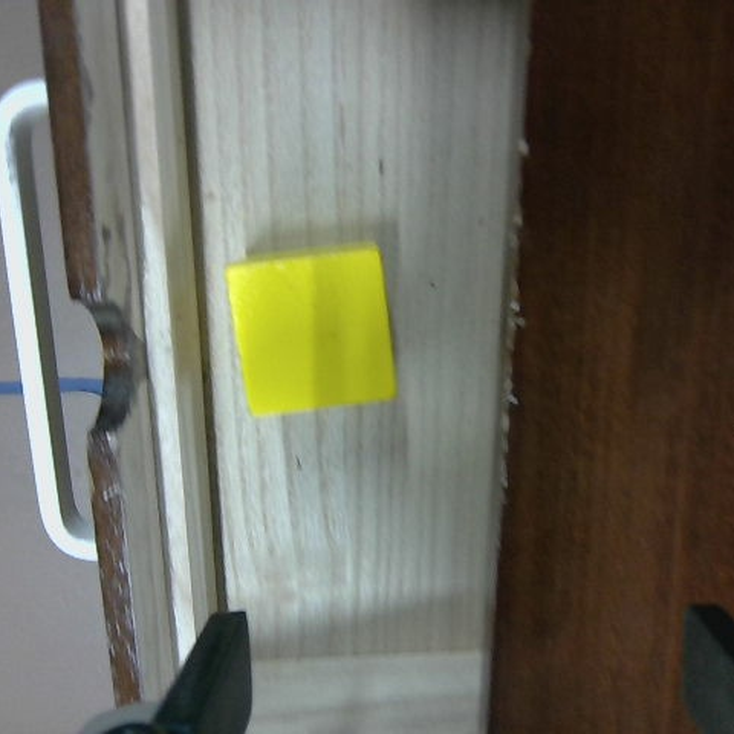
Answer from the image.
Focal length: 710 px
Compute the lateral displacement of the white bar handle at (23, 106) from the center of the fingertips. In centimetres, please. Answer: I'd say 13.2 cm left.
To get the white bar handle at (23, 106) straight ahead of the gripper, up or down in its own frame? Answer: Move the gripper up.
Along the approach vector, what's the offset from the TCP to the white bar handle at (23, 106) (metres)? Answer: Around 0.075 m forward.
